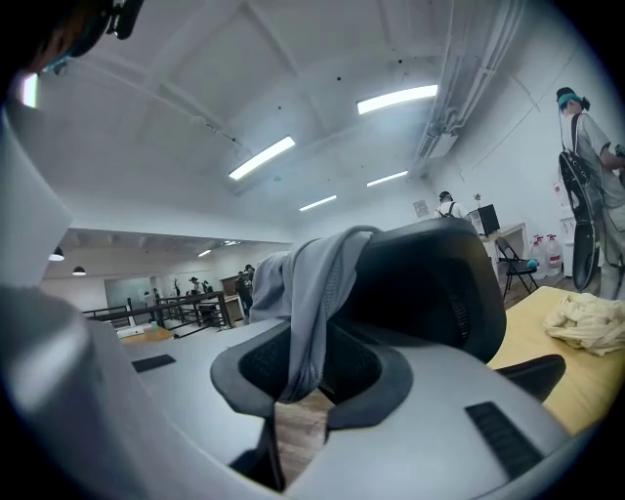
The 3D distance between the spot at pixel <263, 150> and the spot at pixel <428, 175> comes to 5.17 m.
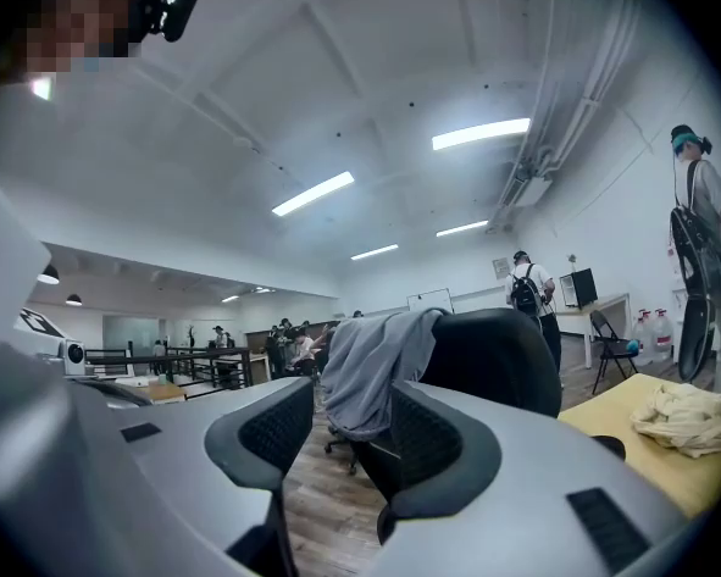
The 3D distance between the spot at pixel <395, 195> and the spot at pixel <236, 351> comes to 4.34 m.
